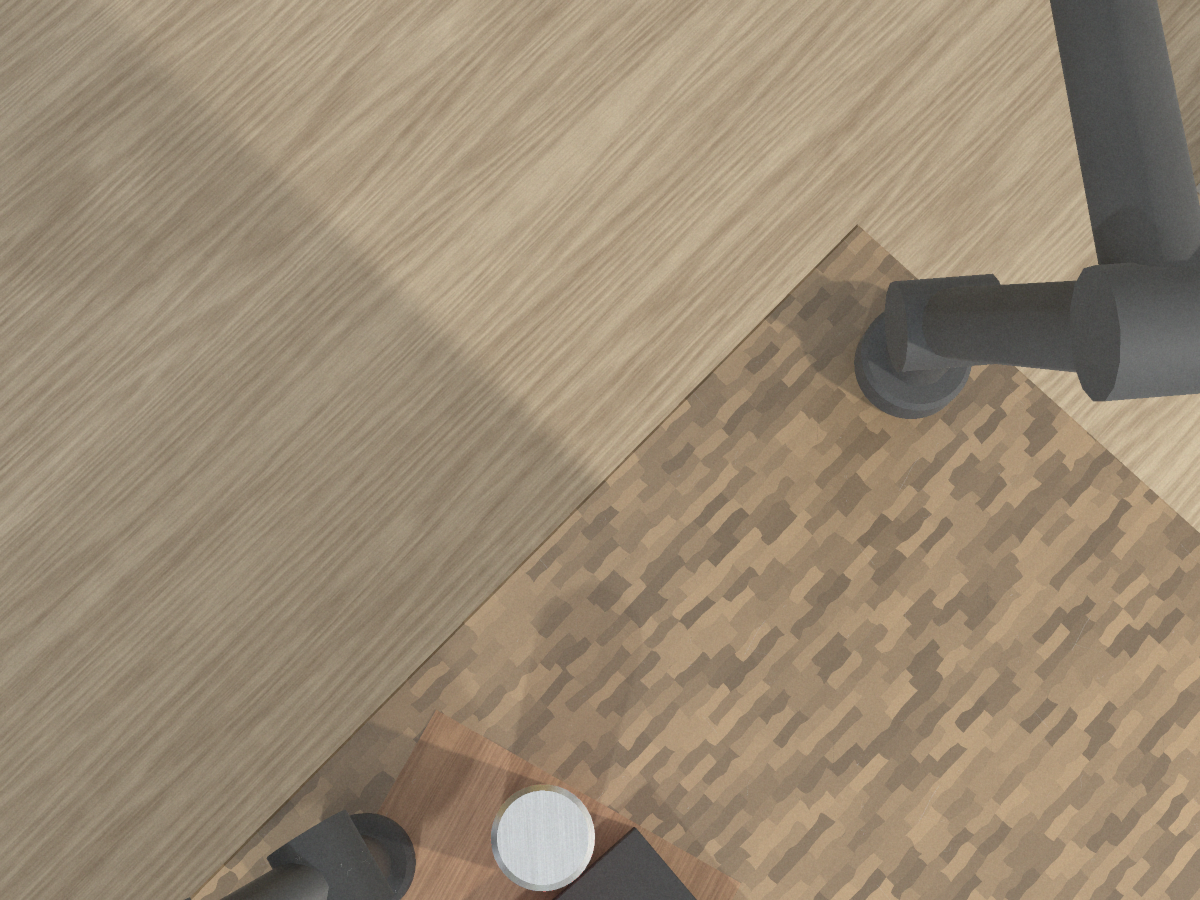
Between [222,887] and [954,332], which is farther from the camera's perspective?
[222,887]

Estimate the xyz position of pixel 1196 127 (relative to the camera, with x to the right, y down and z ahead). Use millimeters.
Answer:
(806, -436, 2148)

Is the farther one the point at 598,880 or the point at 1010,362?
the point at 598,880

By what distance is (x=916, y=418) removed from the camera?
119.2cm

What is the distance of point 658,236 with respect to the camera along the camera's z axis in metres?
2.088

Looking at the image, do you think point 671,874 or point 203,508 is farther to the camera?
point 203,508

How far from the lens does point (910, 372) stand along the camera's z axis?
1142mm

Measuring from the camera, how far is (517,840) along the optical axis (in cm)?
100.2

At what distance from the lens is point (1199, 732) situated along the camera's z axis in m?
1.154

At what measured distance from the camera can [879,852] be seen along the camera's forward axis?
1128mm

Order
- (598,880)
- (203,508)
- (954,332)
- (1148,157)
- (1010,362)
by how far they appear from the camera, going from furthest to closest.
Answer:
(203,508), (598,880), (954,332), (1010,362), (1148,157)

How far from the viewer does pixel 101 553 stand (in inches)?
77.69

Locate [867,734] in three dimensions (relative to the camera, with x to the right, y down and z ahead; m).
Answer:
(0.193, 0.205, 1.146)

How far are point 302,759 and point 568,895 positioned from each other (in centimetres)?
91.3

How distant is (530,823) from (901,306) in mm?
420

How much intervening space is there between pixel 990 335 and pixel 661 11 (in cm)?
135.8

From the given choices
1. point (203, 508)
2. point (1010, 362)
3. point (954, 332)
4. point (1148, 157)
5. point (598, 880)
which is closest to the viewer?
point (1148, 157)

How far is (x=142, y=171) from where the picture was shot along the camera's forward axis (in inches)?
81.99

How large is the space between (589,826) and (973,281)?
0.443m

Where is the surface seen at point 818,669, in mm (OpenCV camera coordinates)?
(159, 159, 1155)

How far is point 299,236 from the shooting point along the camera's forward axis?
2.071 metres

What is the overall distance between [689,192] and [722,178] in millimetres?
49

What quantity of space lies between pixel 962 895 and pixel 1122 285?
574 millimetres
